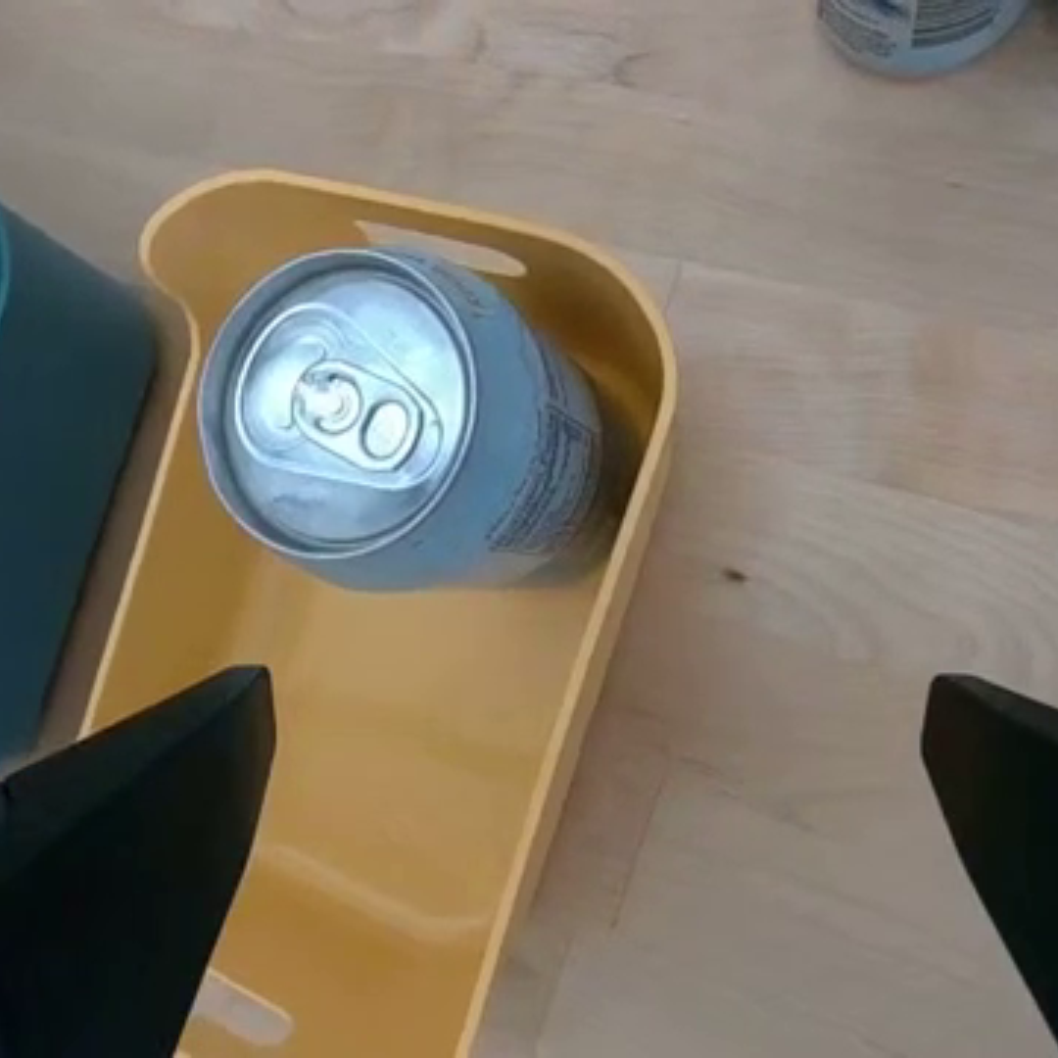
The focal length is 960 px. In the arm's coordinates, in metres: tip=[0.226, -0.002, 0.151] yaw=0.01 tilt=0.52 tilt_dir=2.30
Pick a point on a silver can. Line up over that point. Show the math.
Silver can: pixel (377, 412)
Where the gripper would land: (760, 618)
Offset right in the image ≈ -0.051 m
Offset up in the image ≈ 0.042 m
Image right, in the arm's axes = (cos(yaw), sin(yaw)) = (cos(0.01), sin(0.01)) = (1.000, 0.010)
Image up, in the arm's axes = (-sin(yaw), cos(yaw)) = (-0.010, 1.000)
Move = offset right * image right + offset up * image up = -0.051 * (1.000, 0.010) + 0.042 * (-0.010, 1.000) = (-0.051, 0.041) m
New position = tip + move = (0.226, -0.002) + (-0.051, 0.041) = (0.175, 0.039) m
Distance to move = sqrt((-0.051)^2 + 0.041^2) = 0.065 m
Lined up already (within 0.02 m)? 0.065 >= 0.02, so no
